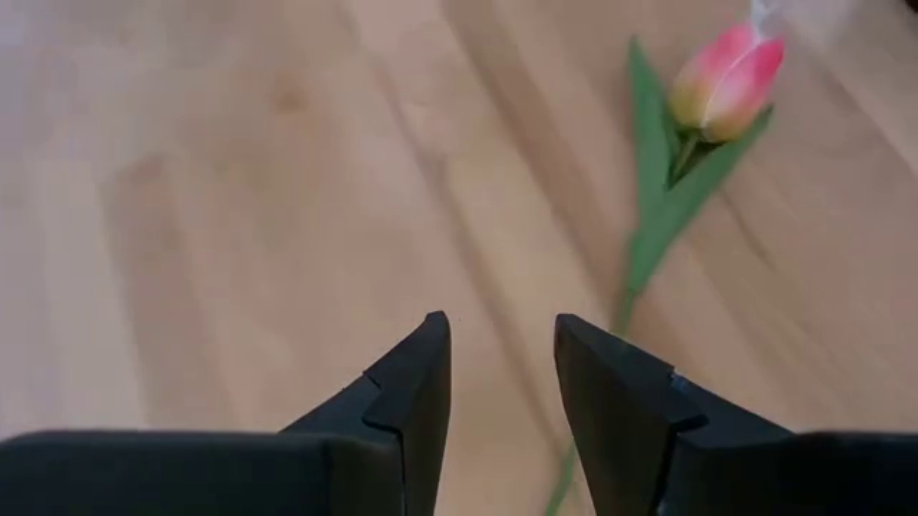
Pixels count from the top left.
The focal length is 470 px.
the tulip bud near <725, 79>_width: 3.4 cm.
